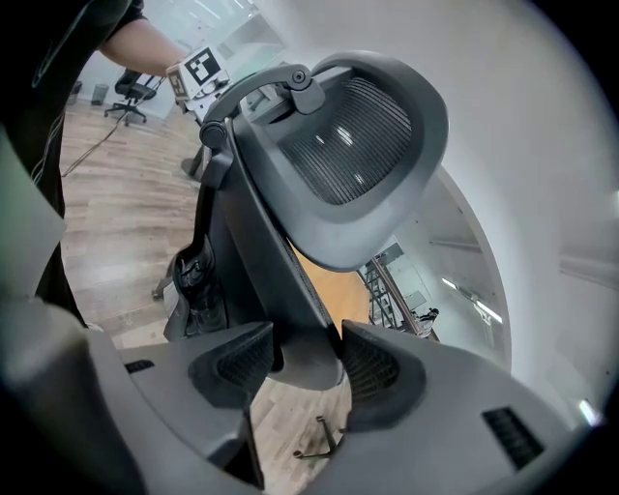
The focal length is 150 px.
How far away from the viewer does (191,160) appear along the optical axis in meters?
1.62

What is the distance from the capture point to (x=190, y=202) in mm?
1304

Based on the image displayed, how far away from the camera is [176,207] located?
1129mm
